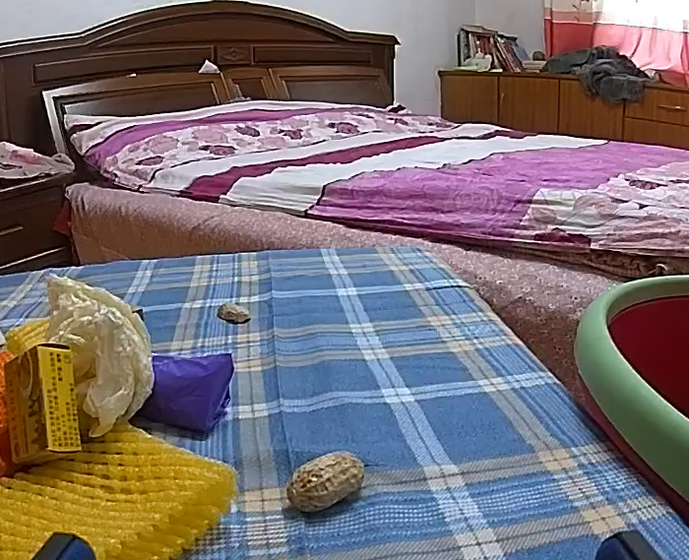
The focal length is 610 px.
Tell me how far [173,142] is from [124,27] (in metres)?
0.632

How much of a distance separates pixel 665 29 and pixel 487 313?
10.982 feet

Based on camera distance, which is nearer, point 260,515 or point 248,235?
point 260,515

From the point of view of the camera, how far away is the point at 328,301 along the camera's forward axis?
1.302ft

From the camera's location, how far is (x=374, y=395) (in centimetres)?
27.5

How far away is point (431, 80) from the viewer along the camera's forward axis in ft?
11.557

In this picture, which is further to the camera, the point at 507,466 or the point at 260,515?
the point at 507,466

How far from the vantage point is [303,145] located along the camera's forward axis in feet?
6.608

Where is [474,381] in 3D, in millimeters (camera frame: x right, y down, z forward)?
(63, 48, 286)

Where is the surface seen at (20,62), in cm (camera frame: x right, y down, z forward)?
(-111.2, -79.5, 179.6)

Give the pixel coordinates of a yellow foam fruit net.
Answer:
[105,505]

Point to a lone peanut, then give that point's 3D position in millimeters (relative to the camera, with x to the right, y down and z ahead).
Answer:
(325,481), at (-6, 67, 193)

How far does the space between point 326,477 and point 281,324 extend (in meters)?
0.172

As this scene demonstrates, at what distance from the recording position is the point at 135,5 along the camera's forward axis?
210.5cm

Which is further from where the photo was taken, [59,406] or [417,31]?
[417,31]

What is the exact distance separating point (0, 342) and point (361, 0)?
3154mm

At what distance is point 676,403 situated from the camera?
354 millimetres

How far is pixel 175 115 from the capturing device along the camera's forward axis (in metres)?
2.076

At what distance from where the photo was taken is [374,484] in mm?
209
